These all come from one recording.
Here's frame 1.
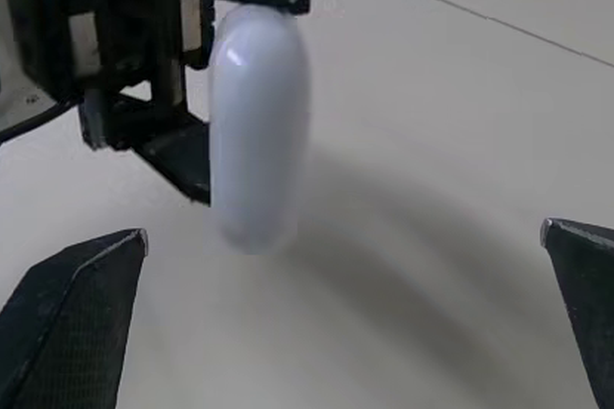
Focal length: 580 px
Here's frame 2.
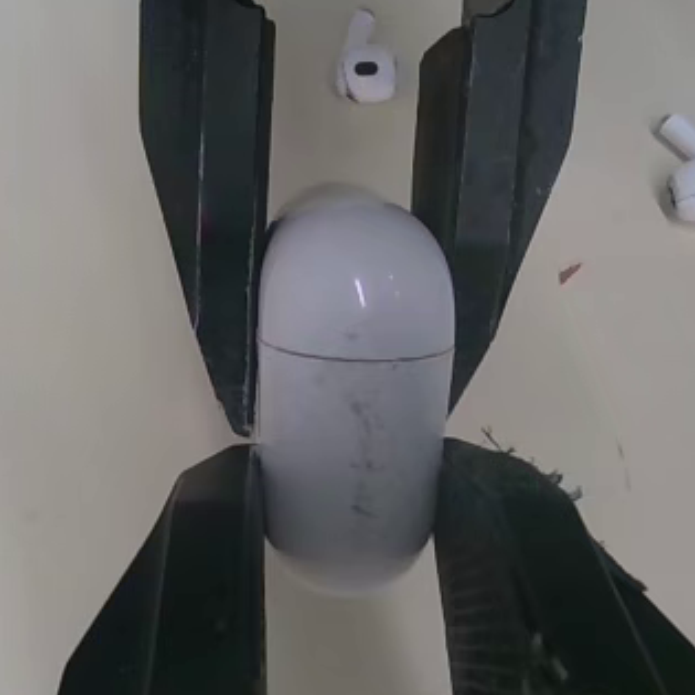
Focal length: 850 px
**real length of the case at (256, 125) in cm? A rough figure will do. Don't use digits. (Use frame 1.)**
five centimetres

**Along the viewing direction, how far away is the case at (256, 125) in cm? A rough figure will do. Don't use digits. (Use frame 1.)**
twelve centimetres

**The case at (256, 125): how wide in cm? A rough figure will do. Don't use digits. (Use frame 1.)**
two centimetres

